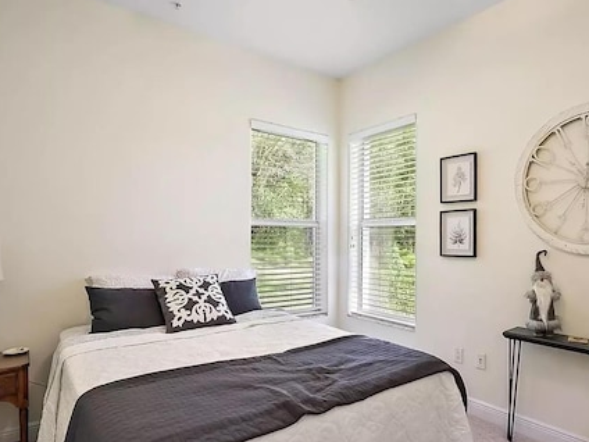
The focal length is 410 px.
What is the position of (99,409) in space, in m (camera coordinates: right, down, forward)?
(-0.68, 0.67, 1.47)

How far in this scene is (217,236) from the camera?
3.41 metres

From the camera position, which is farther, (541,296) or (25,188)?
(25,188)

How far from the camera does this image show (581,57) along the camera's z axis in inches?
88.9

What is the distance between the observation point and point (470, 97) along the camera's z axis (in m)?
2.88

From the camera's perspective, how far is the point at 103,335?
7.94 feet

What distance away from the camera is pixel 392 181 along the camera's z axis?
3.56m

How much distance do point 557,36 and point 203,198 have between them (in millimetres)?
2678

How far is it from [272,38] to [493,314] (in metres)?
2.68

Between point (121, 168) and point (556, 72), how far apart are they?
2.91 metres

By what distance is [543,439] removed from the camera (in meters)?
2.27

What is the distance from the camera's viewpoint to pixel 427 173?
3.18 metres

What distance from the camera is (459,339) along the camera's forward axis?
285cm

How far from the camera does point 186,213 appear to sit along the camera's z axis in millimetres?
3283

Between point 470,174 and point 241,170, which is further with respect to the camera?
point 241,170

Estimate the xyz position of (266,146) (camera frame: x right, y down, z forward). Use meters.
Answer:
(-0.24, -0.66, 3.77)

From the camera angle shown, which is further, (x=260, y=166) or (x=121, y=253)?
(x=260, y=166)

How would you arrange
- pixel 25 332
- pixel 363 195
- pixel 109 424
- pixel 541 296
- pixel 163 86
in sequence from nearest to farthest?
1. pixel 109 424
2. pixel 541 296
3. pixel 25 332
4. pixel 163 86
5. pixel 363 195

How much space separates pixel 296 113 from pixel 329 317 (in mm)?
1986

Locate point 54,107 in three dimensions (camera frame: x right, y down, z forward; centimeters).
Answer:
(-151, -71, 285)

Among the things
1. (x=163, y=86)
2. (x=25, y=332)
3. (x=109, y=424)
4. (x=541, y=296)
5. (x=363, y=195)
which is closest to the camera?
(x=109, y=424)

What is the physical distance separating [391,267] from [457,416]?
186cm

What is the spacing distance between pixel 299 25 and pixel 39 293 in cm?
255
